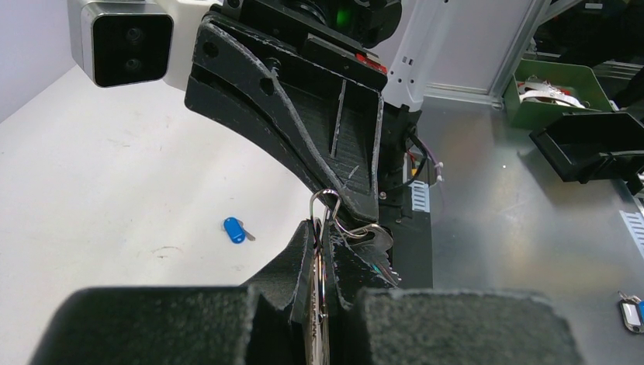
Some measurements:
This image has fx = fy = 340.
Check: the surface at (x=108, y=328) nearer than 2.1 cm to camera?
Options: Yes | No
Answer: No
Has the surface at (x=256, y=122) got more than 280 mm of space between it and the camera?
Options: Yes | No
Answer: No
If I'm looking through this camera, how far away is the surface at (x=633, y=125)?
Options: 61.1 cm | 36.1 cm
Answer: 61.1 cm
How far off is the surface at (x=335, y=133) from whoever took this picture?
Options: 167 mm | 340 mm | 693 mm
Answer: 167 mm
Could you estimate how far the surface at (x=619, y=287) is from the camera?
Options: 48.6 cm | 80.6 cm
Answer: 48.6 cm
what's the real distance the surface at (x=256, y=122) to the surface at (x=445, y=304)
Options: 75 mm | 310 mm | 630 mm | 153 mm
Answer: 153 mm
